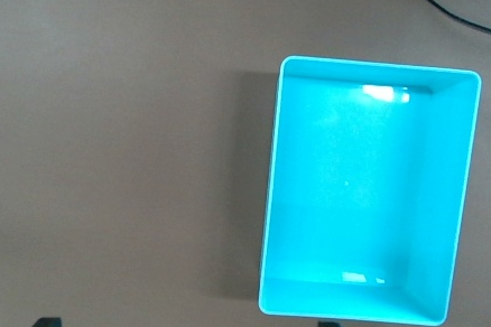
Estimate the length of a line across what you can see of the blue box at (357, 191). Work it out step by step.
True size ≈ 24.9 cm
Opposite edges: (269, 183), (463, 201)
Size in pixels = √((463 − 269)² + (201 − 183)²) = 195 px
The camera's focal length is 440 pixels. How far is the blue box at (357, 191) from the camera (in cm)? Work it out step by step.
Depth = focal length × true size / size in pixels = 440 × 24.9 / 195 = 56.2 cm
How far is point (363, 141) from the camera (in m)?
0.621
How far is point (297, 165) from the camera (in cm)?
62.5
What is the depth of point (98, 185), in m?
0.630
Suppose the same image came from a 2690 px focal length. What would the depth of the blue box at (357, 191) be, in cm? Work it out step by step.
Depth = focal length × true size / size in pixels = 2690 × 24.9 / 195 = 343.5 cm
